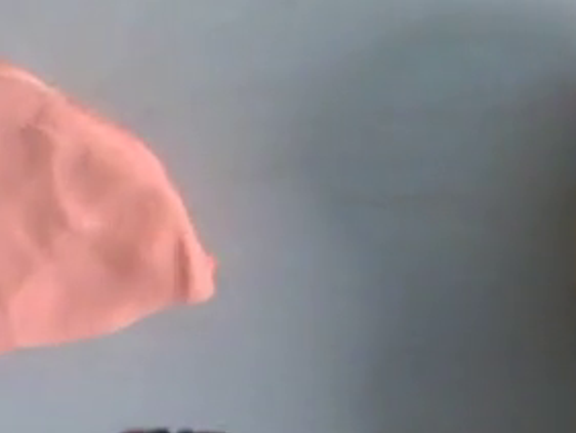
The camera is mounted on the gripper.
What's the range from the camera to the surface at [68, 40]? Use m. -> ~0.200m.
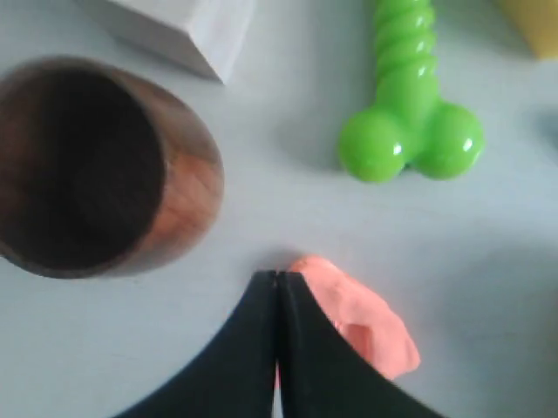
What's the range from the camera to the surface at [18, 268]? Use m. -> ~0.213m.
